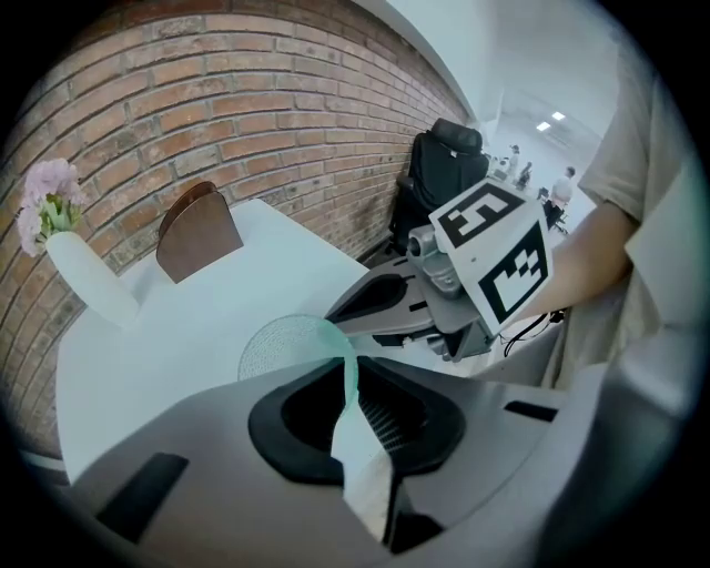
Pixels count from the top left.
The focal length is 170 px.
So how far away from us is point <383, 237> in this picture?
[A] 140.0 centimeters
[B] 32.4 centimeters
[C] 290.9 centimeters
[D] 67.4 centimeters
[A]
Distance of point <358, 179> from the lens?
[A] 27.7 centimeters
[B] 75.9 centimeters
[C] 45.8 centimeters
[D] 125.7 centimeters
[B]
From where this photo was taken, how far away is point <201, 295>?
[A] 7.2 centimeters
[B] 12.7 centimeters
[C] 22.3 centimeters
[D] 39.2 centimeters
[C]
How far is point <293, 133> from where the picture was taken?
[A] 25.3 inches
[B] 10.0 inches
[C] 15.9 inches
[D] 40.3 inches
[C]
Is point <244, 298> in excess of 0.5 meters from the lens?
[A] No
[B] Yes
[A]
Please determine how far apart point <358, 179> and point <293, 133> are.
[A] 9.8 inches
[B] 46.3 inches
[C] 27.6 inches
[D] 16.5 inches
[D]
